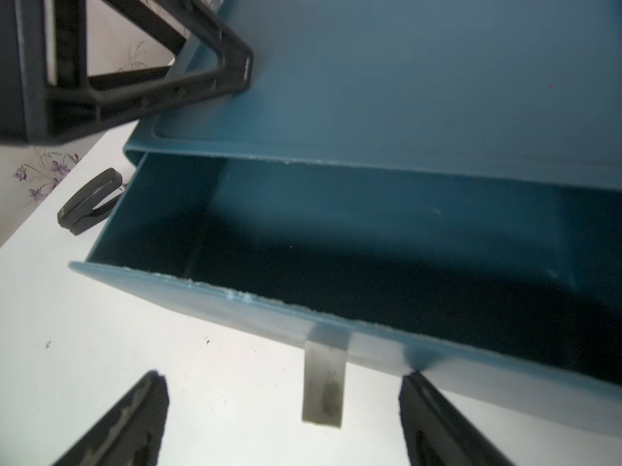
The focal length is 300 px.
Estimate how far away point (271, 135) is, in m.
0.118
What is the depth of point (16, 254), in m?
0.427
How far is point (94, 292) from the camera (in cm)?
36.6
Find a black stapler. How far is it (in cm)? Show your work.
Pixel: (89, 202)
Edge pixels: (64, 228), (122, 177)
Size in pixels = √((122 − 64)² + (228 − 177)²) = 77 px
Real size ≈ 10.2 cm
Depth = focal length × real size / size in pixels = 300 × 10.2 / 77 = 39.7 cm
